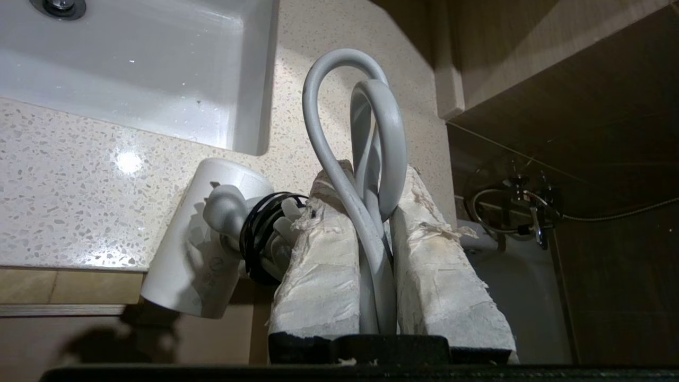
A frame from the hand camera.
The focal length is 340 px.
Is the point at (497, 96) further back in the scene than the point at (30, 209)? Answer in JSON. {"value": true}
